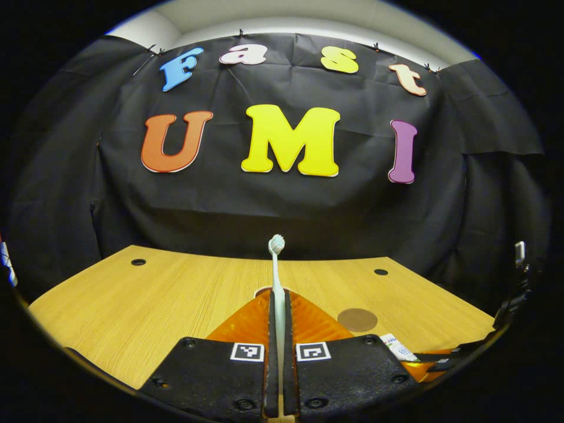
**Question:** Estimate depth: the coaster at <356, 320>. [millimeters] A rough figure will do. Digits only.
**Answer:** 316

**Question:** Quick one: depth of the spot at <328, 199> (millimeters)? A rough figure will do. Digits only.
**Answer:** 634

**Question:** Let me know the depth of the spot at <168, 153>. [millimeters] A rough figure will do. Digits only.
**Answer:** 573

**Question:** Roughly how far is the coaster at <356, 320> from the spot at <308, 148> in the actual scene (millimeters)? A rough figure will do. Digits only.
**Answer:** 594

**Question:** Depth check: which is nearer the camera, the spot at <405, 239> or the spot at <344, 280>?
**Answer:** spot at <344, 280>

